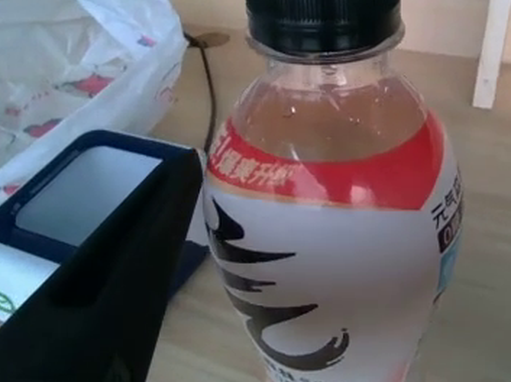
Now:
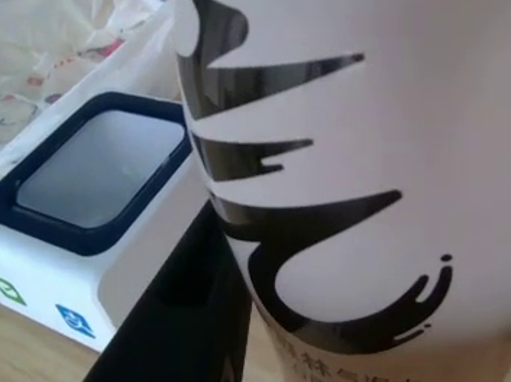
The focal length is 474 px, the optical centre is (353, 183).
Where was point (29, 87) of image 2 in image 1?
[7, 117]
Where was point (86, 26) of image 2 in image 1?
[61, 61]
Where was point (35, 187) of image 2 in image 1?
[32, 212]
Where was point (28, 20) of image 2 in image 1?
[6, 53]
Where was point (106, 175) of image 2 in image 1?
[96, 203]
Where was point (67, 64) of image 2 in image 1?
[45, 97]
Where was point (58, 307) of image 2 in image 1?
hidden
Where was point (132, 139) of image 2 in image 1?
[119, 171]
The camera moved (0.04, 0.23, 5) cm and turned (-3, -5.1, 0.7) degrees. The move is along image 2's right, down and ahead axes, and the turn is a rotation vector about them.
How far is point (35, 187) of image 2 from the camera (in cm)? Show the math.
In image 1: (32, 212)
Lens distortion: small
Corrected for the turn = (32, 212) rotated by (3, 5.1, -0.7) degrees = (91, 190)
Parallax in x = 91 - 35 = 56 px
Pixels from centre = 91 - 353 = -262 px
Depth = (focal length * move right - pixels from centre * move ahead) / parallax = (474 * 0.04 - (-262) * 5) / 56 = (18.96 - (-1310)) / 56 = 1328.96 / 56 = 23.7 cm
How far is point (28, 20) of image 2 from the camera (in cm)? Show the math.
In image 1: (6, 53)
Lens distortion: too large to triangulate
Depth by eye: about 46.0 cm
